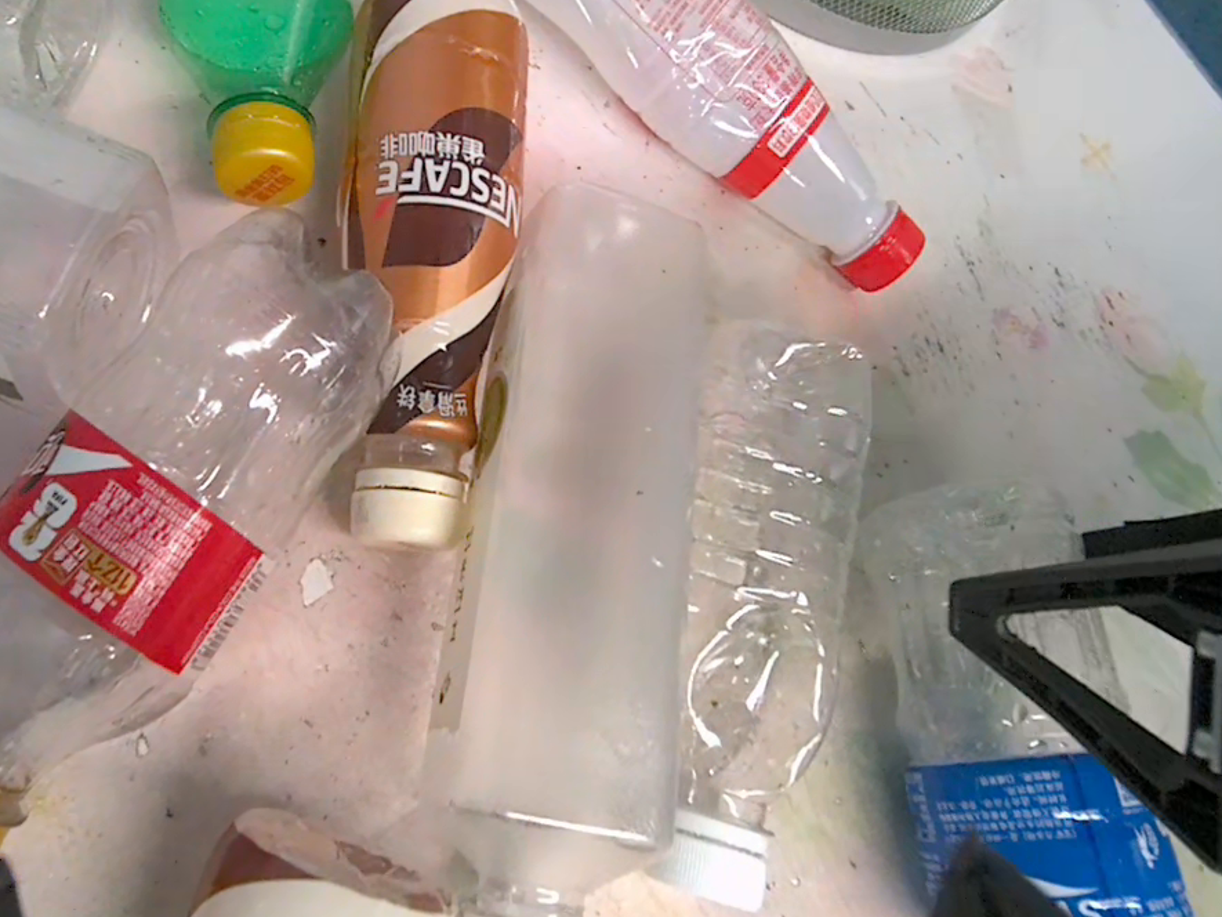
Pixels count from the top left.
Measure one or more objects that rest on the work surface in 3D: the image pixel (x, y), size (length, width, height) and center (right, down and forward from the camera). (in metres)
1. clear bottle yellow cap: [264, 151], [0.028, 0.018, 0.045], [-0.110, -0.084, 0.272] m

